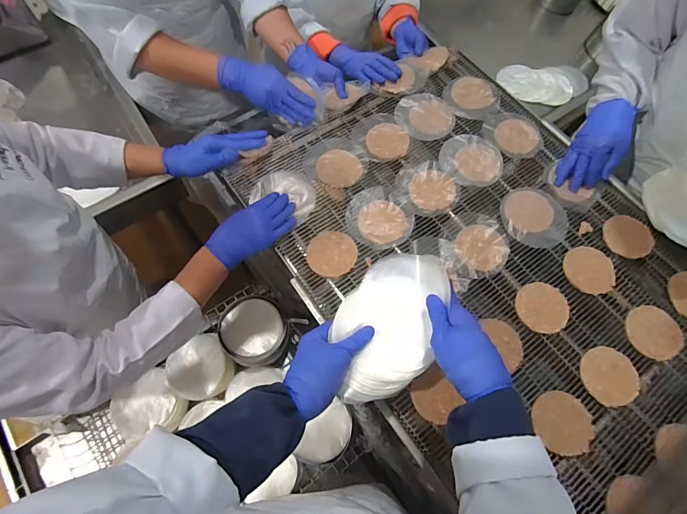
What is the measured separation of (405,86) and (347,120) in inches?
5.93

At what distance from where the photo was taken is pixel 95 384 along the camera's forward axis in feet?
1.618

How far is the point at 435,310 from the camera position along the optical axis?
1.477ft

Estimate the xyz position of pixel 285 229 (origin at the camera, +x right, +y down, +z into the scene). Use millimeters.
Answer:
(-101, -49, 651)

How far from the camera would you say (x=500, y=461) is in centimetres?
34.4

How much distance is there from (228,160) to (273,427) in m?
0.499

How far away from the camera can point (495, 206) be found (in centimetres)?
69.7

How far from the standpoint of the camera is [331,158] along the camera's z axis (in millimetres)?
712

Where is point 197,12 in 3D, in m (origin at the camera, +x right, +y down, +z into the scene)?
(-0.317, -0.532, 0.808)

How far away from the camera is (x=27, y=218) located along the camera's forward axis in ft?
1.638

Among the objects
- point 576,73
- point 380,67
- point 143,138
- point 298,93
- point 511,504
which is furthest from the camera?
point 576,73

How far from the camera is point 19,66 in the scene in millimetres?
1017

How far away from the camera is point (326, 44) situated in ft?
2.850

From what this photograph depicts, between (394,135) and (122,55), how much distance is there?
1.739ft

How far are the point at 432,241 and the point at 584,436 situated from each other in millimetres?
363

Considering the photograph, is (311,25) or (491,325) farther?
(311,25)

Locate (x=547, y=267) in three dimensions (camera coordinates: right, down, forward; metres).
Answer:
(0.360, 0.018, 0.655)

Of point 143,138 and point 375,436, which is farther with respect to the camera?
point 143,138

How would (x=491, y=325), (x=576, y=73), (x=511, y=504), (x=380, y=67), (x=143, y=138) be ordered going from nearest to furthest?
(x=511, y=504) → (x=491, y=325) → (x=380, y=67) → (x=143, y=138) → (x=576, y=73)

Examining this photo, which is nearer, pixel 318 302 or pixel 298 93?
pixel 318 302

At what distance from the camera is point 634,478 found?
1.663ft

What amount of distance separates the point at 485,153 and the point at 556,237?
0.692ft

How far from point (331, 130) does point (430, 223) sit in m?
0.282
